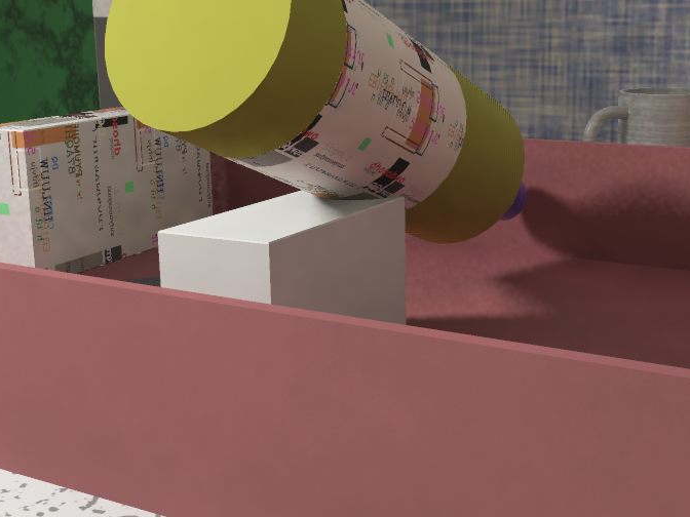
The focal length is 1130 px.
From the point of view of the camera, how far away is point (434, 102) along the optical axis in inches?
20.09

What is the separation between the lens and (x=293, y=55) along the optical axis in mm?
415

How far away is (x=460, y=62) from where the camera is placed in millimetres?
1029

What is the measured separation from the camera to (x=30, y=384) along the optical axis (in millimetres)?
390

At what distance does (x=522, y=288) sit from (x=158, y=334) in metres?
0.315

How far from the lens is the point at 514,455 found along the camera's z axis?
291 mm

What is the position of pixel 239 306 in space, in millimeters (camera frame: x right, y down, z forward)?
(-31, 14, 332)

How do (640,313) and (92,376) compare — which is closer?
(92,376)

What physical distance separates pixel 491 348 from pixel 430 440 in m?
0.034

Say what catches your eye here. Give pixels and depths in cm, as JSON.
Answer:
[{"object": "bottle", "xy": [321, 105], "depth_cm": 44.1}, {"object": "box", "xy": [84, 189], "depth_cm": 68.2}]

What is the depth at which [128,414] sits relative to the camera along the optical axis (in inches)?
14.43

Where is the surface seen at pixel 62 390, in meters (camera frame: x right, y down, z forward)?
(-0.095, 0.044, 0.382)

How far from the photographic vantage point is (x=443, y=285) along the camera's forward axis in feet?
2.087

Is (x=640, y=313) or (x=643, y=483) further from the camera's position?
(x=640, y=313)

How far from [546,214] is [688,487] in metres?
0.443

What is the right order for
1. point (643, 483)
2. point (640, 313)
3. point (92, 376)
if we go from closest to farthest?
point (643, 483), point (92, 376), point (640, 313)

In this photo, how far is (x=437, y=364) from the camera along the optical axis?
0.298 meters

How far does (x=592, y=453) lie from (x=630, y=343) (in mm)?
256
